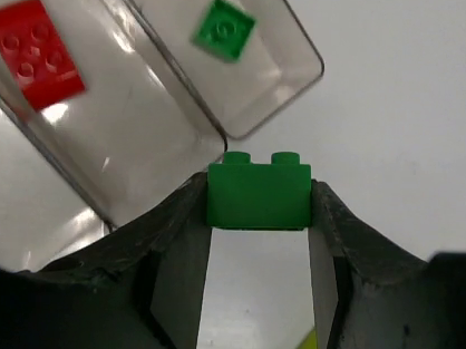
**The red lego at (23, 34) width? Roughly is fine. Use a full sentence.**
The real width of the red lego at (23, 34) is roughly 31 mm.

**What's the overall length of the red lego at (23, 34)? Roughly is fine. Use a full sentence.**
The actual length of the red lego at (23, 34) is close to 57 mm.

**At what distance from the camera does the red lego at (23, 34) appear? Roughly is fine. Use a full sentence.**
The red lego at (23, 34) appears at a camera distance of 241 mm.

